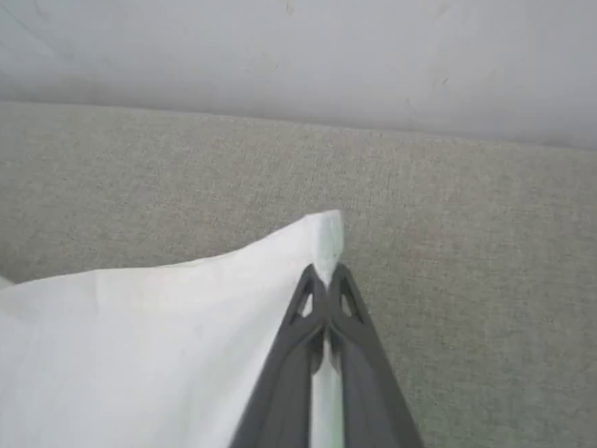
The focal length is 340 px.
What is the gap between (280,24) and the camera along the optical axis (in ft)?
0.814

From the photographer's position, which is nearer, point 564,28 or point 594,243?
point 594,243

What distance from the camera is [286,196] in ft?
0.665

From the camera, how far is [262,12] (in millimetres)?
242

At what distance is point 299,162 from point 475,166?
10.7cm

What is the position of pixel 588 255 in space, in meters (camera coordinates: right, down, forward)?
(0.147, 0.016, 0.155)

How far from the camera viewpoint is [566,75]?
9.07 inches

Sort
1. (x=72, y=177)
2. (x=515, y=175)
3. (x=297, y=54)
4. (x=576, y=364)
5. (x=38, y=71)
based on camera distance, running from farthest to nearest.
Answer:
(x=38, y=71) > (x=297, y=54) > (x=72, y=177) > (x=515, y=175) > (x=576, y=364)

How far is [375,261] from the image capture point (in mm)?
171

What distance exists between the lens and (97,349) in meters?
0.201

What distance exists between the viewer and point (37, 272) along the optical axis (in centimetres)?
20.1

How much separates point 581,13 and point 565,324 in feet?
0.627

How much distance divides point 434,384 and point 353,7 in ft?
0.760

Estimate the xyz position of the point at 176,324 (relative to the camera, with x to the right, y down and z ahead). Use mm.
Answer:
(-71, 58, 199)

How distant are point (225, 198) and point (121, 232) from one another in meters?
0.064

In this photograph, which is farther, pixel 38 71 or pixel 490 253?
pixel 38 71

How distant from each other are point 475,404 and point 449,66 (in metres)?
0.232

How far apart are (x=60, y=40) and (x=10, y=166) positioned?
0.129 meters

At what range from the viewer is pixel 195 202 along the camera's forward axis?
0.210 m

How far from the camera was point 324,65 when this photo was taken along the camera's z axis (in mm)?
276

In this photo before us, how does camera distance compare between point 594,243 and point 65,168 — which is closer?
point 594,243

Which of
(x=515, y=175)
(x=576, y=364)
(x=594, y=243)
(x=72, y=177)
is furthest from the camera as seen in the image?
(x=72, y=177)

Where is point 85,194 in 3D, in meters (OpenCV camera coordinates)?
(-0.136, -0.019, 0.225)
